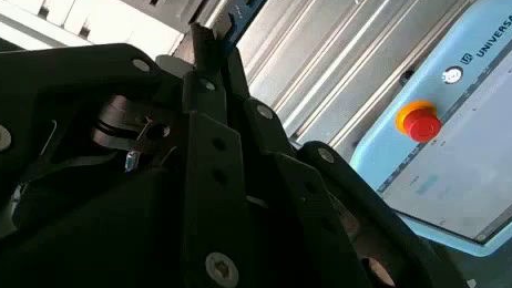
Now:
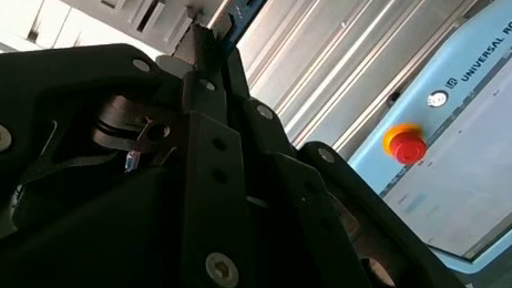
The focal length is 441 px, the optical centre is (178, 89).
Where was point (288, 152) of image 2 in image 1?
on the gripper
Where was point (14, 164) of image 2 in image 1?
on the gripper
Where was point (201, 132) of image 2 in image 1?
on the gripper
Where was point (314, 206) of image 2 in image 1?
on the gripper
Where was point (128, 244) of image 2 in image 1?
on the gripper
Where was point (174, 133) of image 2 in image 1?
on the gripper
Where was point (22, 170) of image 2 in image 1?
on the gripper
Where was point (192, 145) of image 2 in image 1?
on the gripper
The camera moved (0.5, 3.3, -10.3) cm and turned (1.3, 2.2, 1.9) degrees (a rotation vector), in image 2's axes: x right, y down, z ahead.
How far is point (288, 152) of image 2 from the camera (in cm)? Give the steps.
Match in image 1: it moves with the camera, so can't triangulate
Depth: about 11.8 cm
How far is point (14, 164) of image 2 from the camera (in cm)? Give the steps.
Match in image 1: it moves with the camera, so can't triangulate
Depth: about 7.2 cm
